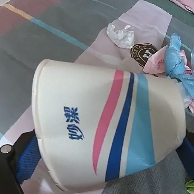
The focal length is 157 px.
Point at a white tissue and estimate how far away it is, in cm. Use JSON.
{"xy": [121, 33], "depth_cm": 28.1}
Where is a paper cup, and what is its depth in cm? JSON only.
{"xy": [105, 123], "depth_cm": 8.1}
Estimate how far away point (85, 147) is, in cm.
7.7
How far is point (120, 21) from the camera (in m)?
0.38
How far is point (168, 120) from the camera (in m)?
0.09
